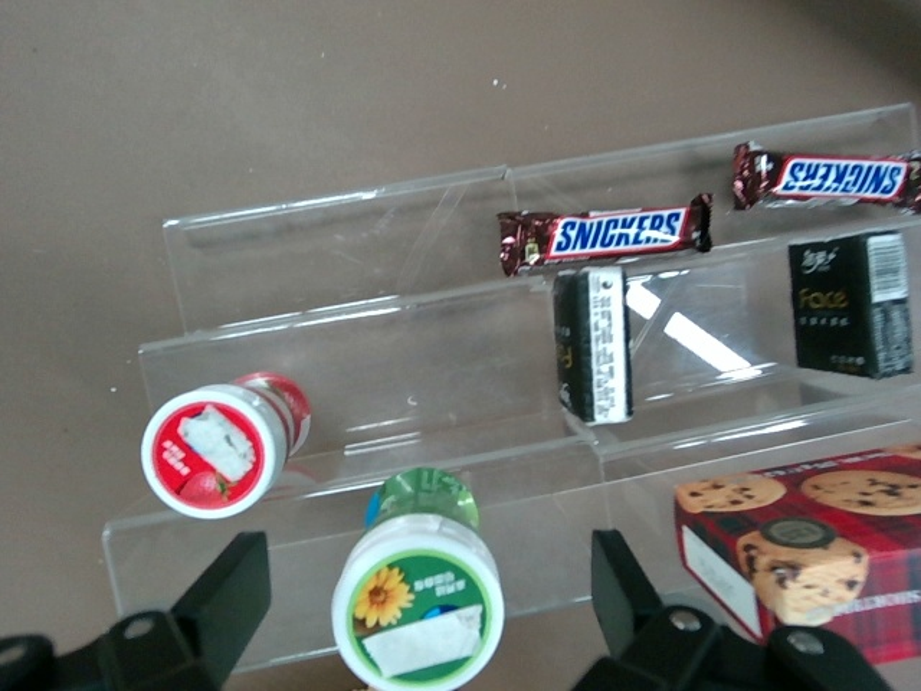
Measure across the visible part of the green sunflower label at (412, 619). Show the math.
Real size: about 4.3 cm
Opposite edges: (351, 619), (488, 619)
Size in the image = 488 - 351 = 137 px
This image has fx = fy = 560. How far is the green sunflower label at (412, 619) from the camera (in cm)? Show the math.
Depth = focal length * real size / size in the image = 560 * 4.3 / 137 = 17.6 cm
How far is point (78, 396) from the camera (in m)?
0.39
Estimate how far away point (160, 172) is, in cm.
38.3
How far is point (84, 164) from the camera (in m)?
0.38
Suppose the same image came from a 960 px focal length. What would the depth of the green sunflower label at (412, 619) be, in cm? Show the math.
Depth = focal length * real size / size in the image = 960 * 4.3 / 137 = 30.1 cm
